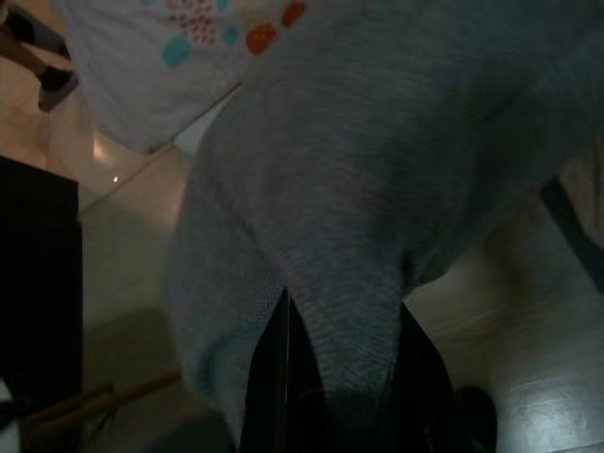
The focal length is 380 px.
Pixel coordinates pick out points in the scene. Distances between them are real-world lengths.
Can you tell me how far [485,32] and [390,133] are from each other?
0.149 ft

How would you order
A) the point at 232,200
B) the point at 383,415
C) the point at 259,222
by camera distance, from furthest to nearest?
the point at 232,200
the point at 259,222
the point at 383,415

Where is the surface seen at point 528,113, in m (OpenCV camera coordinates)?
(0.066, -0.032, 0.111)

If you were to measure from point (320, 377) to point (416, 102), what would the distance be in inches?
2.52

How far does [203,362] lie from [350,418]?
9.2 centimetres

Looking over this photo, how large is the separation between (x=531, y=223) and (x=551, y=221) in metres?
0.029

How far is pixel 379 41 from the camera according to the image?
100 mm

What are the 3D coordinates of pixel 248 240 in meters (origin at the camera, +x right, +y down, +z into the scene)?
(-0.017, 0.006, 0.120)

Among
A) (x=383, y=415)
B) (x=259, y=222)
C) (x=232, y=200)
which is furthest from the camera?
(x=232, y=200)

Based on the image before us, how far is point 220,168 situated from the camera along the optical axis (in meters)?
0.142

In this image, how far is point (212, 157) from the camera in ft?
0.501

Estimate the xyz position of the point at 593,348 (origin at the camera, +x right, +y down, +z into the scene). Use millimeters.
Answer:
(443, 192, 579)

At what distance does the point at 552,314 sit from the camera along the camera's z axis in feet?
2.014

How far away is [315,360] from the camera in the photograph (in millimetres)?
67

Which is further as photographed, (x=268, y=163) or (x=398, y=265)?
(x=268, y=163)

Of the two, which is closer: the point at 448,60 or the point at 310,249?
the point at 310,249

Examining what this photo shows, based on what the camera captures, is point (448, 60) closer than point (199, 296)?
Yes

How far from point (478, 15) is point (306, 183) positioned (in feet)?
0.228

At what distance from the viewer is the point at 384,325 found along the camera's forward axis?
66 millimetres

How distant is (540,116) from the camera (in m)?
0.114

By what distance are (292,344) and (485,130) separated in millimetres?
78

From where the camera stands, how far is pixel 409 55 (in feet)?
0.313

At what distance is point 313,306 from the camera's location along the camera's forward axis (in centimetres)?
6.8
